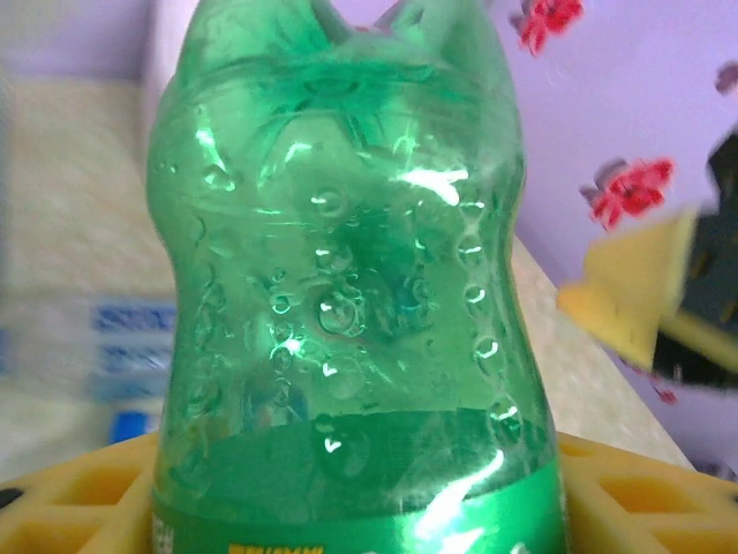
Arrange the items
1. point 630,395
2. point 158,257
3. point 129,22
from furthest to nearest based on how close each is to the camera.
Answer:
point 630,395
point 129,22
point 158,257

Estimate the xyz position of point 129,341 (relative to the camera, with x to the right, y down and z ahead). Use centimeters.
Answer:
(-14.1, 3.8, 26.6)

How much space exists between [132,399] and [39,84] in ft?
1.019

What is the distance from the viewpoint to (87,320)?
26.0cm

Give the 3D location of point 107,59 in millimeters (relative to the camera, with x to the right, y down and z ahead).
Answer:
(-262, -218, 451)

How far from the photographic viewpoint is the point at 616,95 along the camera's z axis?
0.600 metres

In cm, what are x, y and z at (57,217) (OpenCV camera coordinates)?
(-23.8, -4.5, 34.3)

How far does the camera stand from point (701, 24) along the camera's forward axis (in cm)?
52.4

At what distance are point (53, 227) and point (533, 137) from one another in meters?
0.627

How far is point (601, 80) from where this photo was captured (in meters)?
0.608

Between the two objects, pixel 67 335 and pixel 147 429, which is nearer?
pixel 147 429

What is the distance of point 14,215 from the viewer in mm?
328

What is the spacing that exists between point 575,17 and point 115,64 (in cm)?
57.6

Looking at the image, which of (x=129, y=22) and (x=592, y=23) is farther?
(x=592, y=23)

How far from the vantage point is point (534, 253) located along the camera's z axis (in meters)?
0.733

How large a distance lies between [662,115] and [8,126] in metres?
0.702

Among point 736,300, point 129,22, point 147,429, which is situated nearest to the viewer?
point 736,300

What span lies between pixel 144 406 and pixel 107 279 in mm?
103

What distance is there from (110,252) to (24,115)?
0.148 m

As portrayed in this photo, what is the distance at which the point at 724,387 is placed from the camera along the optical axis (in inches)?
8.68

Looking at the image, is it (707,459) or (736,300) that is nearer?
(736,300)

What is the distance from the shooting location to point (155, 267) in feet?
1.183

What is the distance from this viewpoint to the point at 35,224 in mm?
332
